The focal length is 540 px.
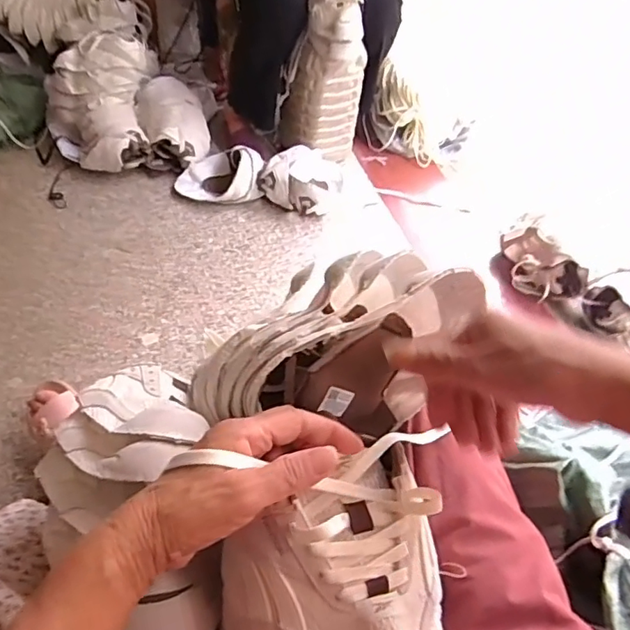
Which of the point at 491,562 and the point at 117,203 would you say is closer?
the point at 491,562

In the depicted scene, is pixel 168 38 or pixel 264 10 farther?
pixel 168 38

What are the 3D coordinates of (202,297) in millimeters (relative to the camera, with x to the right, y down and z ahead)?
(-238, -35, 1146)

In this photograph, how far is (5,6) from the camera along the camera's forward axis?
1491 mm

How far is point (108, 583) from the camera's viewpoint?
257mm

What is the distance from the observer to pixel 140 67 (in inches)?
54.44

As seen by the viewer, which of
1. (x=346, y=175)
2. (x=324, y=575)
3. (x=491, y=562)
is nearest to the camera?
(x=324, y=575)

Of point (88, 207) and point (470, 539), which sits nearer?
point (470, 539)

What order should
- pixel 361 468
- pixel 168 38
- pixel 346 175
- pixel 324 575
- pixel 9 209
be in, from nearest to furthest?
pixel 324 575, pixel 361 468, pixel 9 209, pixel 346 175, pixel 168 38

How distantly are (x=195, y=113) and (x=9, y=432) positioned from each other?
95.2 centimetres

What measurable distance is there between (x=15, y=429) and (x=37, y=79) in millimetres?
1110

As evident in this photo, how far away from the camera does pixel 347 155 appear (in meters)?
1.53

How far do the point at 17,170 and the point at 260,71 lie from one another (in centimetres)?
66.6

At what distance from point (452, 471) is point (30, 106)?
152.3 centimetres

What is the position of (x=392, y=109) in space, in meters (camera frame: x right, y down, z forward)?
(0.216, -0.569, 1.547)

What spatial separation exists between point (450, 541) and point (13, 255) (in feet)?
3.68

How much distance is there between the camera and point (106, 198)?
1.35m

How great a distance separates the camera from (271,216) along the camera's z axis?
4.417ft

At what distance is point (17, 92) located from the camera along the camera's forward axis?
1.44m

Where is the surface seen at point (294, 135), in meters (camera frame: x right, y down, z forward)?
(-0.055, -0.476, 1.471)

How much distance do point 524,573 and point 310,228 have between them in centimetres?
102.7

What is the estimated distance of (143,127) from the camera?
4.655ft

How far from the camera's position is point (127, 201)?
1341mm
